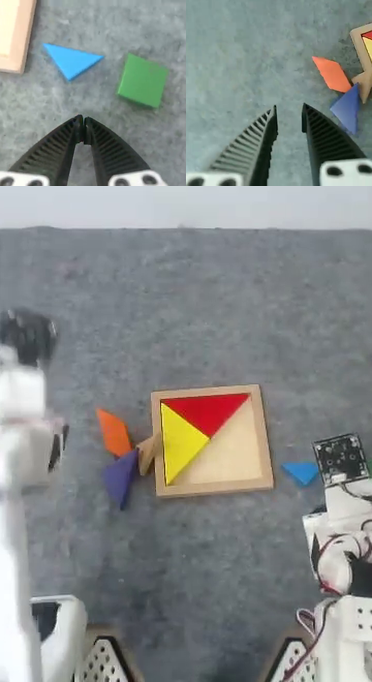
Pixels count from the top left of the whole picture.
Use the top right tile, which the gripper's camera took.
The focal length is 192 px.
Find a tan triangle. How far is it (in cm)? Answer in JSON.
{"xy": [367, 81], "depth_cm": 22.8}
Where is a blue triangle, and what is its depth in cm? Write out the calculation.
Pixel: (347, 107)
Edges: (330, 107), (358, 109)
Apparent size = √((358 - 330)² + (109 - 107)²) = 28 px
Actual size ≈ 3.4 cm
Depth = focal length · actual size / apparent size = 192 · 3.4 / 28 = 23.3 cm
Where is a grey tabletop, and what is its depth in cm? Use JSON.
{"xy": [224, 36], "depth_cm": 28.9}
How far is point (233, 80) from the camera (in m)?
0.27
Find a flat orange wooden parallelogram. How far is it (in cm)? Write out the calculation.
Pixel: (332, 73)
Edges: (323, 57), (343, 92)
Apparent size = √((343 - 323)² + (92 - 57)²) = 40 px
Actual size ≈ 5.0 cm
Depth = focal length · actual size / apparent size = 192 · 5.0 / 40 = 24.0 cm
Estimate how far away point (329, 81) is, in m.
0.24
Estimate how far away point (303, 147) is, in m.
0.24
